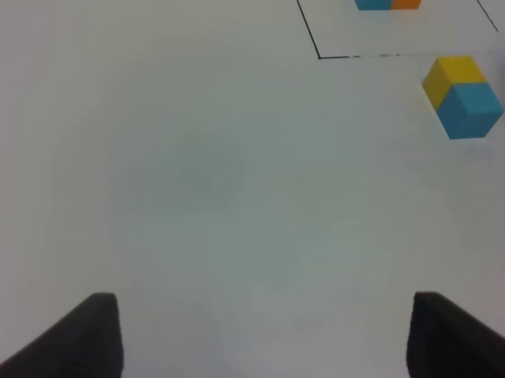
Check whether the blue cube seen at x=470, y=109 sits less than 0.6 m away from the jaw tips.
yep
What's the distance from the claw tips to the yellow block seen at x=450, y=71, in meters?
0.435 m
